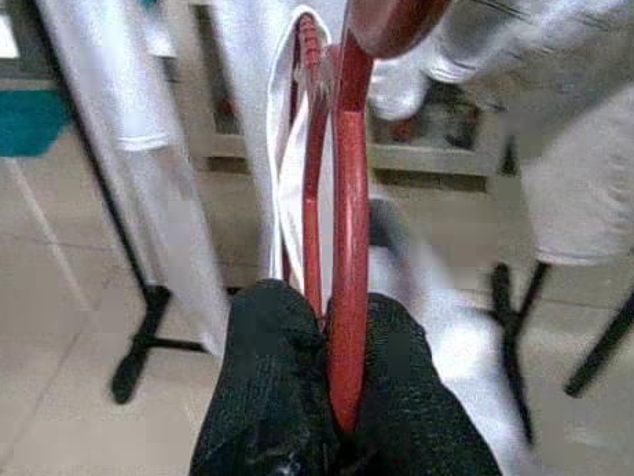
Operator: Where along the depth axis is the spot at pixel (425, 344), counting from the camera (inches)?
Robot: 3.1 in
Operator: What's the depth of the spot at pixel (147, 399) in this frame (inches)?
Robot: 36.2 in
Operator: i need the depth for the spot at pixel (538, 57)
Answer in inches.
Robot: 18.8 in
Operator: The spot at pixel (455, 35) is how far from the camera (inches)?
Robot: 22.2 in
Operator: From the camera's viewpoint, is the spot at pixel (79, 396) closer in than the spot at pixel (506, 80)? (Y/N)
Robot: N
